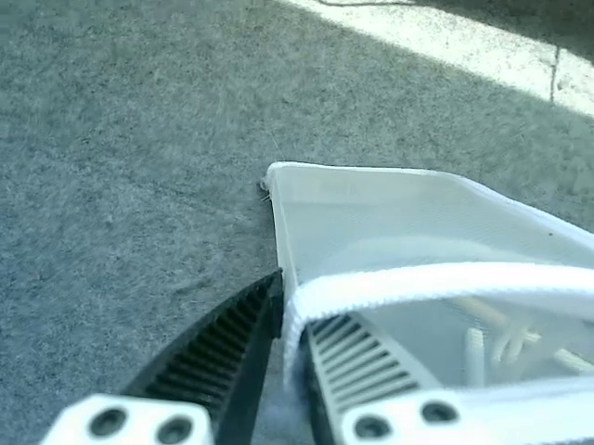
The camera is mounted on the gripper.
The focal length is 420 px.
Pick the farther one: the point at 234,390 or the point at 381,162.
the point at 381,162
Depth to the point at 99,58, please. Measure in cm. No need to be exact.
32 cm
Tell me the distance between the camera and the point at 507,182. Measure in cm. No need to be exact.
31 cm
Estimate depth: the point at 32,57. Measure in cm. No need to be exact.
32 cm
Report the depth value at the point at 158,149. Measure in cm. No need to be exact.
31 cm
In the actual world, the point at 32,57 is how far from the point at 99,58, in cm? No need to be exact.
5 cm
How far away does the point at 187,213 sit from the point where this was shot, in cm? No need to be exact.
30 cm
